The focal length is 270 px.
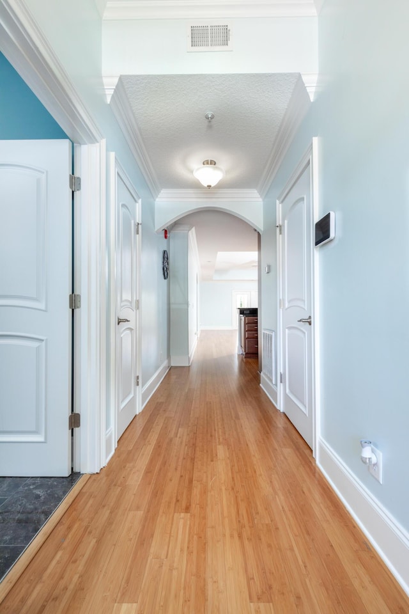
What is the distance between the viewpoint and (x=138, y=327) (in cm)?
246

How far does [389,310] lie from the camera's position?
3.28 feet

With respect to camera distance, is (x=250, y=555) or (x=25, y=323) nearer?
(x=250, y=555)

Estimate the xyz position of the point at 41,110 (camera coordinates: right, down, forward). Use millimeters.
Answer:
(-976, -1175, 1613)

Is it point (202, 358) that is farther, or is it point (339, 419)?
point (202, 358)

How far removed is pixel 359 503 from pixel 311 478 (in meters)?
0.35

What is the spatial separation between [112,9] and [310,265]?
6.62ft

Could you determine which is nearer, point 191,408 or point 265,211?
point 191,408

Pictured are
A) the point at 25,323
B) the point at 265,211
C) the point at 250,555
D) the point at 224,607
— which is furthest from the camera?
the point at 265,211

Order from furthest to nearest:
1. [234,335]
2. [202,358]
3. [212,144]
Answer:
[234,335] > [202,358] > [212,144]

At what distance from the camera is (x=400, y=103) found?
930 millimetres

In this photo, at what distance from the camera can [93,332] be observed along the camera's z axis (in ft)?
5.13

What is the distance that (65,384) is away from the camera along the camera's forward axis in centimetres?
152

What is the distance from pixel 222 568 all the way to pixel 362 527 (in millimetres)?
630

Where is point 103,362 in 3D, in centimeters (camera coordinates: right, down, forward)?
(-61, 33, 161)

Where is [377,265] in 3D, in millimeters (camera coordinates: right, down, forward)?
(688, -164, 1070)

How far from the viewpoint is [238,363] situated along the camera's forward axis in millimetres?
4852

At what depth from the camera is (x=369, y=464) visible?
3.52 ft

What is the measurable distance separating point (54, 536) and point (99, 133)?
2016 millimetres

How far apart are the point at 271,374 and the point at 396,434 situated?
2.03 metres

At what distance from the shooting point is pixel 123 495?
1.38 metres

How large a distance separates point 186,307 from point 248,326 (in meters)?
1.57

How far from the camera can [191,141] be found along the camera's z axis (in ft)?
7.61
